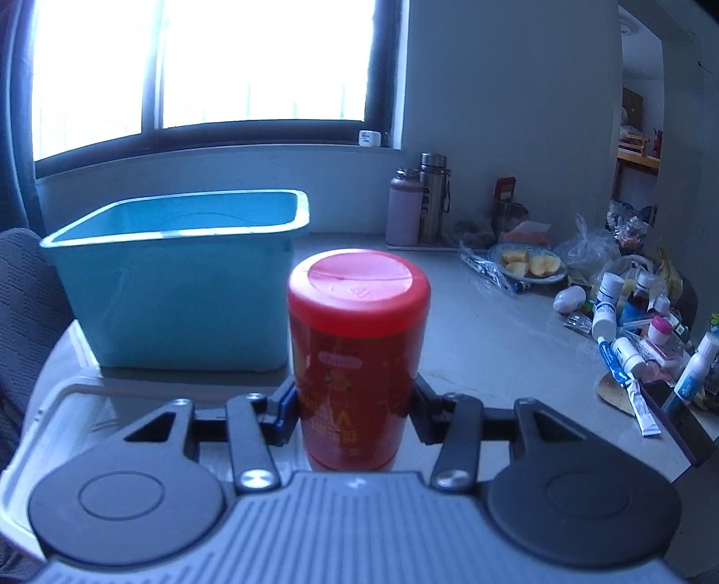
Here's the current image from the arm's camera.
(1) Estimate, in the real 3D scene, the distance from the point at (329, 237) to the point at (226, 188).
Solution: About 302 millimeters
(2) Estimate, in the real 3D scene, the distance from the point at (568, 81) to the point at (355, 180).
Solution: About 775 millimeters
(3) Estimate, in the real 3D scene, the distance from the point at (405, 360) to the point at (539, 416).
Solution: About 41 millimeters
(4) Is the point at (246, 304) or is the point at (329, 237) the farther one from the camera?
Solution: The point at (329, 237)
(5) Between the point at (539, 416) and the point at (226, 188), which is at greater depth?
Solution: The point at (226, 188)
